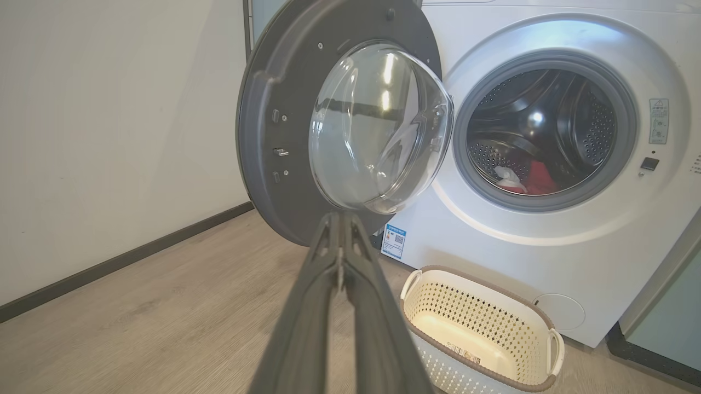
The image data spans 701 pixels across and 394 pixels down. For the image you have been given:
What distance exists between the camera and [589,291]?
587 mm

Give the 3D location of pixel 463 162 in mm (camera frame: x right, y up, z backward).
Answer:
(285, 63, -671)

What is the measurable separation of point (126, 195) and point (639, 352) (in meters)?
1.413

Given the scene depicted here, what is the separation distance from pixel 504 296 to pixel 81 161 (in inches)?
43.43

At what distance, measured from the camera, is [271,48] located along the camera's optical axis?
0.331 m

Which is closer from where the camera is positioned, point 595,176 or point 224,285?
point 595,176

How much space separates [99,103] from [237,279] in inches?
23.75

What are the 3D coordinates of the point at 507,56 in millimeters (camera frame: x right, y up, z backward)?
(324, 269, -541)

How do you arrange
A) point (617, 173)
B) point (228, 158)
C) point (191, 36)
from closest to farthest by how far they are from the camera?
1. point (617, 173)
2. point (191, 36)
3. point (228, 158)

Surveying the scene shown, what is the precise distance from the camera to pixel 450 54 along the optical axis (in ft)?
1.922

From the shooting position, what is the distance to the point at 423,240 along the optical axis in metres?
0.803

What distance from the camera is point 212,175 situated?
1006 millimetres

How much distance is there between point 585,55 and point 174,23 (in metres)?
0.990

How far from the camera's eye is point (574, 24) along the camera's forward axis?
46.1cm

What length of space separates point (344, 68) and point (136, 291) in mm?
847

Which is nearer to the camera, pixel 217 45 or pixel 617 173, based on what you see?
pixel 617 173

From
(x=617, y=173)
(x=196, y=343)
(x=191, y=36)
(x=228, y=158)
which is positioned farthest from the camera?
(x=228, y=158)

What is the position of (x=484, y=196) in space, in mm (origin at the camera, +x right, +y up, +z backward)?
(341, -23, -671)

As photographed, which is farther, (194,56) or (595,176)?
(194,56)

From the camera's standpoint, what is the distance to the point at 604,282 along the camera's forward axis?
22.18 inches

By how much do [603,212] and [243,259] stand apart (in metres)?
0.976

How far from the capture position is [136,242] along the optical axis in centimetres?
85.3

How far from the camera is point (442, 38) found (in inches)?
22.95
